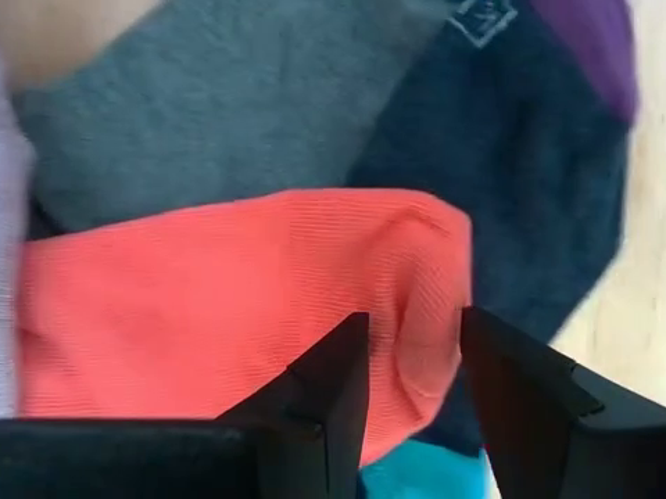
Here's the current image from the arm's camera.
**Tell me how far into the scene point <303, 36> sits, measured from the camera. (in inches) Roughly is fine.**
Its depth is about 5 inches.

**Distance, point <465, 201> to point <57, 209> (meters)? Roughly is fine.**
Estimated: 0.11 meters.

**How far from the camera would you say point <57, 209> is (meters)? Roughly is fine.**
Estimated at 0.13 meters.

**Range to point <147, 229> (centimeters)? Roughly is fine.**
That's 12 centimeters.

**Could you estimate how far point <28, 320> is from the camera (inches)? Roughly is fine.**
Its depth is about 5 inches.

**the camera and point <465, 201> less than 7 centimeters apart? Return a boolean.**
False

